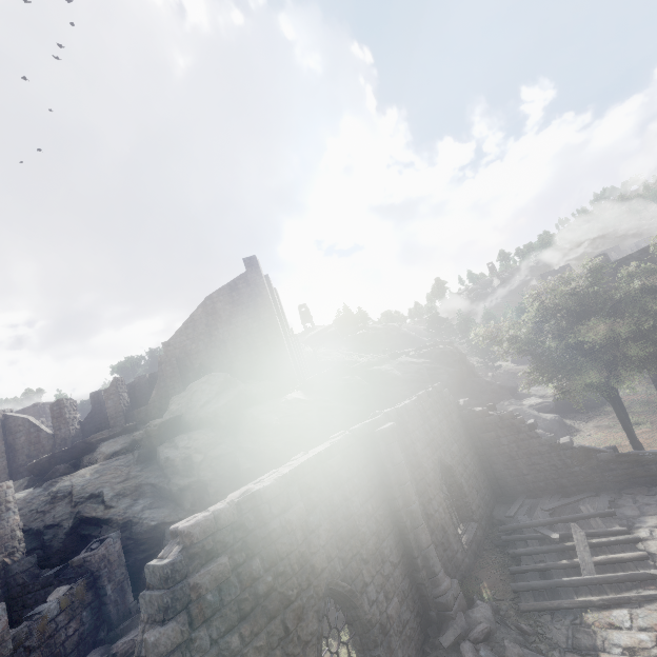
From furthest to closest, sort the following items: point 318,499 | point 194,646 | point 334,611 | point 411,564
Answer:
point 334,611
point 411,564
point 318,499
point 194,646

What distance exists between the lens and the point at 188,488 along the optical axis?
18.6m

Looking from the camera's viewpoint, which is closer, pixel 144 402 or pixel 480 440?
pixel 480 440

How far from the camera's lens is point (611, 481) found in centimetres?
1532

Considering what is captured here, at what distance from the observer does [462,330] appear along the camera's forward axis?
62.6m

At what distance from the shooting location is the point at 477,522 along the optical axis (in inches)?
583

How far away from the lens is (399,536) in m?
10.7

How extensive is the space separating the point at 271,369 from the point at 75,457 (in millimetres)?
15798

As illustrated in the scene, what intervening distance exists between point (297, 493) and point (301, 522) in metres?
0.64

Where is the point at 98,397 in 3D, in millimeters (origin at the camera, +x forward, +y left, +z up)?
(33910, 23056, -7006)

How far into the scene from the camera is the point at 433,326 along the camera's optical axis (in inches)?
2974

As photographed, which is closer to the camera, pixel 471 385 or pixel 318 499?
pixel 318 499

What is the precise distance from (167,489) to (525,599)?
57.6 ft

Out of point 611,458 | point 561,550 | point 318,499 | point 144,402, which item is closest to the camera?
point 318,499

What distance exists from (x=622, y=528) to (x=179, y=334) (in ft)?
101

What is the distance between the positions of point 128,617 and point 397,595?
12879 millimetres

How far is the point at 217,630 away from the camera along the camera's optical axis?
5.98m

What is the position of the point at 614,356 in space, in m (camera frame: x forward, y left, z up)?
(16.44, -14.01, -1.42)

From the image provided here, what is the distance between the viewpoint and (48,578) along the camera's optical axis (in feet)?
48.8

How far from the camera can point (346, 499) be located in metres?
9.53

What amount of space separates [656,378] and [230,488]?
3181 centimetres

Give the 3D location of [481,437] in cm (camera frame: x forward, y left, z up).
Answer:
(1855, -844, -606)

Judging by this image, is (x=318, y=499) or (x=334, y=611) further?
(x=334, y=611)
